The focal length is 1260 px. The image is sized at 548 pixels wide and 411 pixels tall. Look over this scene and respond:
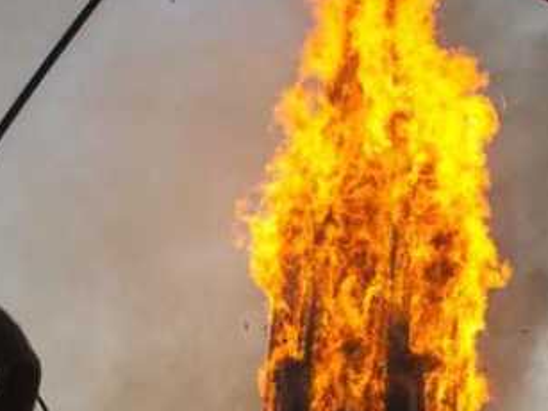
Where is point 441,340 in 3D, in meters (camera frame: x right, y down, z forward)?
(3.93, 3.16, 29.29)

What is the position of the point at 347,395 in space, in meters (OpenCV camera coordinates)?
(1.61, 4.17, 27.47)

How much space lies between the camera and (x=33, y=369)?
3656mm

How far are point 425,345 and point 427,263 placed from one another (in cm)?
225

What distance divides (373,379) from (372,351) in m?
0.85

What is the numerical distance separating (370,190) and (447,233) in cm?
219

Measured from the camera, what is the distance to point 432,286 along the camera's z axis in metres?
29.7

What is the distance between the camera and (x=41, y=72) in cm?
464

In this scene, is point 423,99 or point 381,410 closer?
point 381,410

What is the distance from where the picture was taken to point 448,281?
2987 centimetres

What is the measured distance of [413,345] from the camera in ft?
94.2

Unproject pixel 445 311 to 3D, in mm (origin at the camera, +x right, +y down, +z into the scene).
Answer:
(4055, 2514, 29578)

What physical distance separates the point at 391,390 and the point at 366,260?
143 inches

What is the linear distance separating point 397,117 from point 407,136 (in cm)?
58

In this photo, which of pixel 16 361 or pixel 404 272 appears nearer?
pixel 16 361

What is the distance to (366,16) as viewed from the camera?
34.9 m

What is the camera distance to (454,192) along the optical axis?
103 ft

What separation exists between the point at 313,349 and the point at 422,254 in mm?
3784

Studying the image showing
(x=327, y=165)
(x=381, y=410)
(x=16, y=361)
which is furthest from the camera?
(x=327, y=165)

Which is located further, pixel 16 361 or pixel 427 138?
pixel 427 138

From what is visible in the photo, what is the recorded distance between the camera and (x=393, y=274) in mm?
29638

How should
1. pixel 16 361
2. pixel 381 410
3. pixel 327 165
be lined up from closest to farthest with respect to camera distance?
pixel 16 361 < pixel 381 410 < pixel 327 165

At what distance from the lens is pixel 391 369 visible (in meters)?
27.8
